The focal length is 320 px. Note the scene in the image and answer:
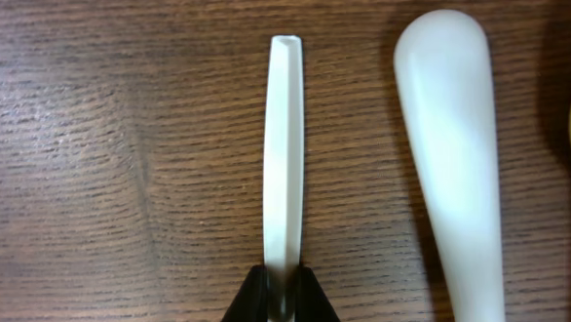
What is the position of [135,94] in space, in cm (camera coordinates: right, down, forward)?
(-4.1, -1.8, 8.6)

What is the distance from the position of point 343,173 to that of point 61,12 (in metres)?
0.087

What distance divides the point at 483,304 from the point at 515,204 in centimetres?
3.1

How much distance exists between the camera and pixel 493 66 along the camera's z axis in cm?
8.6

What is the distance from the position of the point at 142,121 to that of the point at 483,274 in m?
0.104

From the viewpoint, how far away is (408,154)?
9.1cm

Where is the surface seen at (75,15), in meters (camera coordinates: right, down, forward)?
(-0.055, -0.038, 0.082)

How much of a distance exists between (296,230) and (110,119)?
61mm

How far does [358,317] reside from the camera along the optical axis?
100 millimetres

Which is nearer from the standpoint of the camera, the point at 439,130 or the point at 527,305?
the point at 439,130

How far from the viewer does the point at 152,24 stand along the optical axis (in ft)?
0.271

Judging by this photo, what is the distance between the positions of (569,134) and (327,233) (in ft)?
0.228

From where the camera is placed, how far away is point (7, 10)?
8.1 centimetres

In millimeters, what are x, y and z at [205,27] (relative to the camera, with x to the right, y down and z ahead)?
(-21, -35, 83)

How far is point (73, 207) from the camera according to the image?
0.092m

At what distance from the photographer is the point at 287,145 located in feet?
0.284

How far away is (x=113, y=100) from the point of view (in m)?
0.086

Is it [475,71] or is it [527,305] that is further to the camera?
[527,305]

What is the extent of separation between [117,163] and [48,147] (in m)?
0.020

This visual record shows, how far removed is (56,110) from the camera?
0.283 feet
